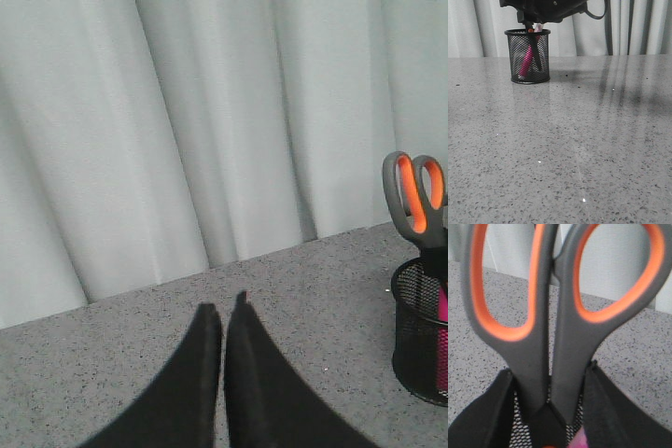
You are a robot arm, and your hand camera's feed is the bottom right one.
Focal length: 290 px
gripper-frame vertical shift to the scissors at pixel 559,299 = 0.041 m up.
